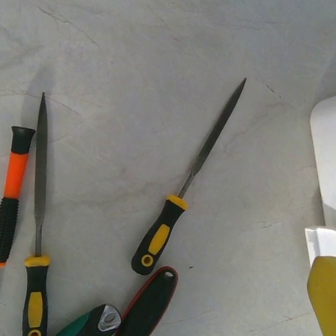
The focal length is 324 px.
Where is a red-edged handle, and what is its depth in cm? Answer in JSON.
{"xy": [147, 309], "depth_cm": 22.5}
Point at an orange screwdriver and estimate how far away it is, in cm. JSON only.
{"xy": [10, 202], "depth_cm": 21.4}
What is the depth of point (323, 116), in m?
0.257
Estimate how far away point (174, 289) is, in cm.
23.3
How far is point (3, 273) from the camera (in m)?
0.221
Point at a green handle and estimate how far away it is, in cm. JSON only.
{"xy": [79, 329], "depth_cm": 21.4}
